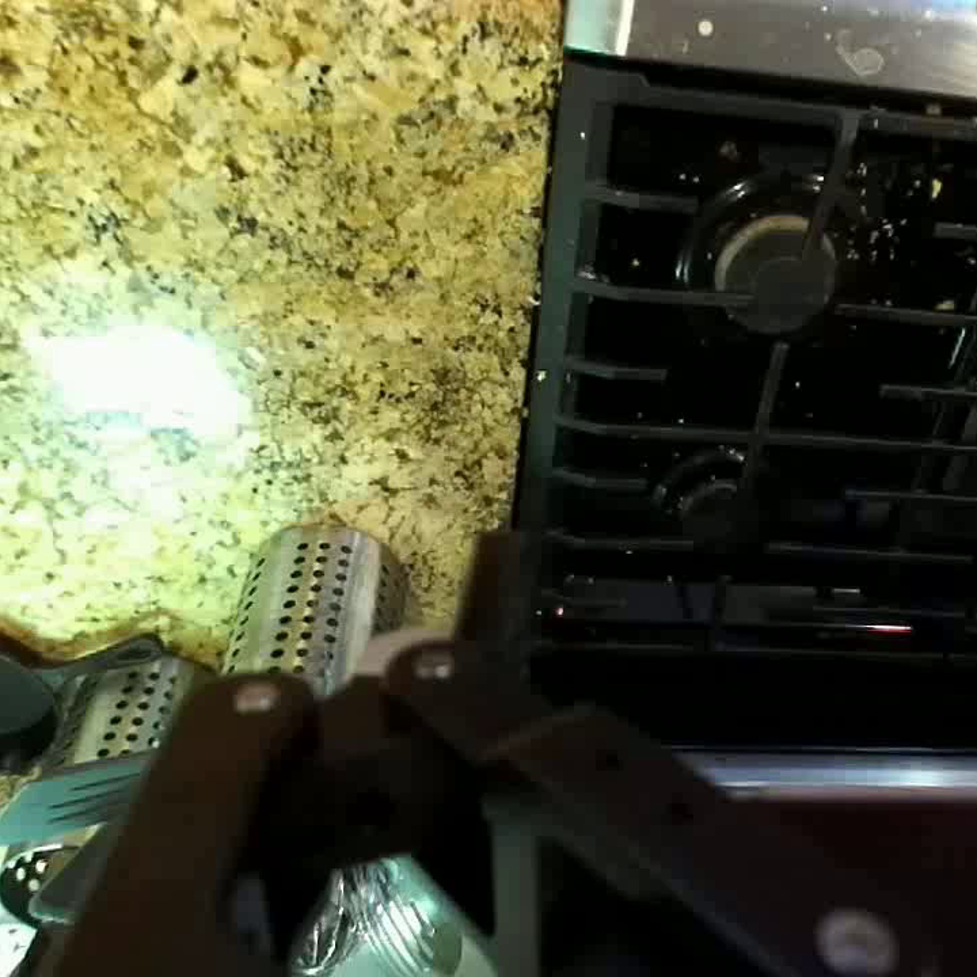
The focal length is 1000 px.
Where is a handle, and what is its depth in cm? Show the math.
Position in the image: (139, 649)
Opposite edges: (41, 677), (163, 644)
Size in the image = √((163 - 41)² + (677 - 644)²) = 126 px
Real size ≈ 9.7 cm
Depth = focal length × real size / size in the image = 1000 × 9.7 / 126 = 77.0 cm
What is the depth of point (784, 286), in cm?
66.3
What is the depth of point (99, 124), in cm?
56.4
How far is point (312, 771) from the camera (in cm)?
10.9
